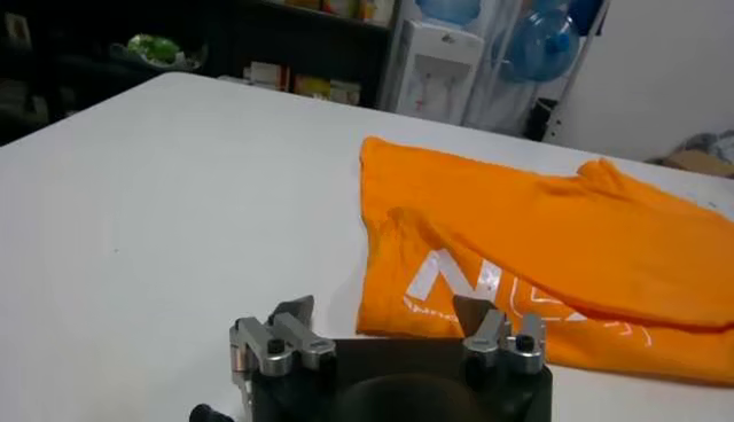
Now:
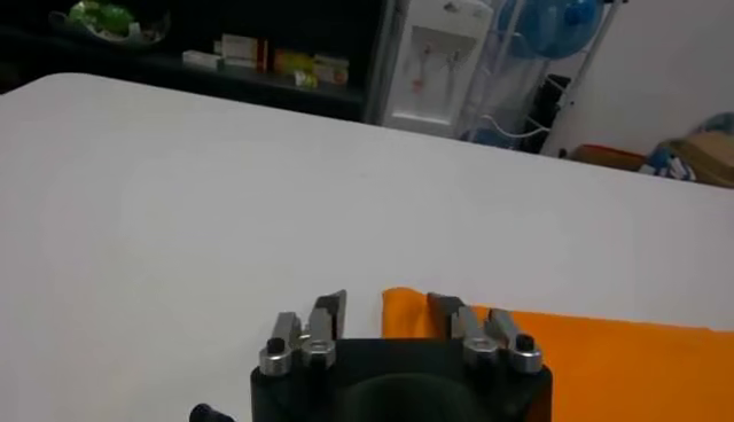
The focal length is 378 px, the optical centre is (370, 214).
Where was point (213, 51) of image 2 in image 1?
[243, 76]
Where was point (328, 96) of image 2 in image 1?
hidden
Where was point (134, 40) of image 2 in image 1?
[179, 66]
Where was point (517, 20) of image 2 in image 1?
[506, 49]
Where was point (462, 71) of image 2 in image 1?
[459, 93]
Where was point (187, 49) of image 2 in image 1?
[221, 74]
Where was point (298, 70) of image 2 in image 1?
[316, 93]
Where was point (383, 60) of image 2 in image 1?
[390, 83]
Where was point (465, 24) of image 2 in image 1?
[460, 53]
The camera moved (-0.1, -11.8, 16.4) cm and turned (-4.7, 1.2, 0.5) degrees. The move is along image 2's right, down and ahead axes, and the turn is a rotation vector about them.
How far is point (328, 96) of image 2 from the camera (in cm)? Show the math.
Same point in image 1: hidden, so can't triangulate
Depth by eye ~ 148.5 cm
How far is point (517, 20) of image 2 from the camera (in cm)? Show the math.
Same point in image 1: (506, 49)
Lens distortion: small
Corrected for the turn = (506, 49) rotated by (4.7, -1.2, -0.5) degrees = (501, 11)
Parallax in x = 501 - 517 = -16 px
Pixels from centre = 501 - 370 = 131 px
Depth = (focal length * move right - pixels from centre * move ahead) / parallax = (378 * (-0.1) - 131 * 16.4) / (-16) = (-37.8 - 2148.4) / (-16) = -2186.2 / (-16) = 136.6 cm
